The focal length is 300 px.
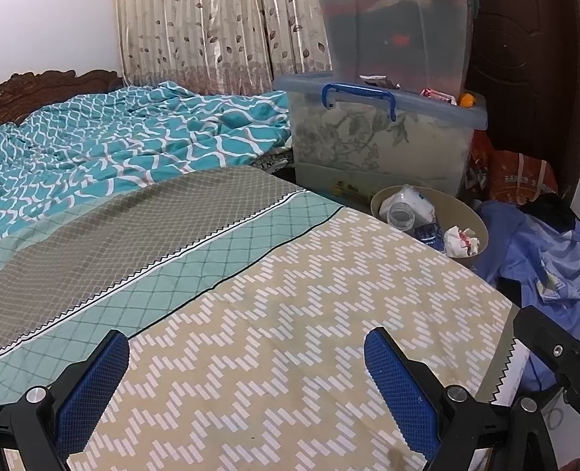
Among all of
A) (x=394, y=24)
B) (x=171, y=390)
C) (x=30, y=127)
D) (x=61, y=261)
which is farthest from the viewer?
(x=30, y=127)

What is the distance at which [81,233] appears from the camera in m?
0.41

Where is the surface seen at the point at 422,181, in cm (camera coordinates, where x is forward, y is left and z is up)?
(54.1, -26.5, 10.9)

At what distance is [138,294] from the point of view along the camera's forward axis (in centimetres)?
29.3

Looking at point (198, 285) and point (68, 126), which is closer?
point (198, 285)

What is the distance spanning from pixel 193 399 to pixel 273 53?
56.96 inches

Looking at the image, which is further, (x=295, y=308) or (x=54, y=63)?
(x=54, y=63)

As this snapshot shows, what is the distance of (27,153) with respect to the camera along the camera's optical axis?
3.625 feet

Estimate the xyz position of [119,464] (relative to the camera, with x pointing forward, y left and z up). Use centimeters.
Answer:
(13.9, 11.8, -16.7)

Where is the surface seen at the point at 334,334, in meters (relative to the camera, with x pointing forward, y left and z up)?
(0.256, -0.042, -0.088)

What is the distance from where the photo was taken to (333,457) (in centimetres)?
16.1

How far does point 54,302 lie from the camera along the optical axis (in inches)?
10.77

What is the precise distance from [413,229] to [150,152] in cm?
69.7

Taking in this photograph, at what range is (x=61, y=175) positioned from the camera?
74.2 cm

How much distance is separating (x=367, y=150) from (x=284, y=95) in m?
0.44

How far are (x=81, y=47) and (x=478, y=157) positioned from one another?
8.750ft

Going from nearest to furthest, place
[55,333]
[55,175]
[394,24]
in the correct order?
[55,333], [394,24], [55,175]

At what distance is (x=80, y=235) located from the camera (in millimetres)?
404

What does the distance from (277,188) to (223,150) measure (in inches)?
9.96

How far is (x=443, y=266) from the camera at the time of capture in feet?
1.07

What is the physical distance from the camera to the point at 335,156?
2.074 feet

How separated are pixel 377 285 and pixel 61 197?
0.65 metres

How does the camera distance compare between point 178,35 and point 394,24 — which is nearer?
point 394,24
